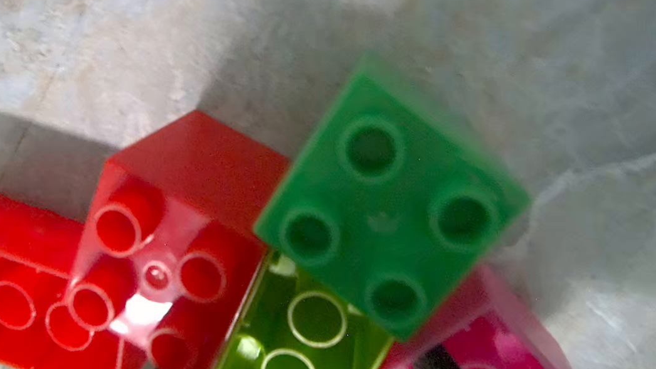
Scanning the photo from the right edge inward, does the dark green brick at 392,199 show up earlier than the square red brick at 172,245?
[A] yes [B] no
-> [A]
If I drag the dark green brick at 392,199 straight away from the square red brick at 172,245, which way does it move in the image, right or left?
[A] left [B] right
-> [B]
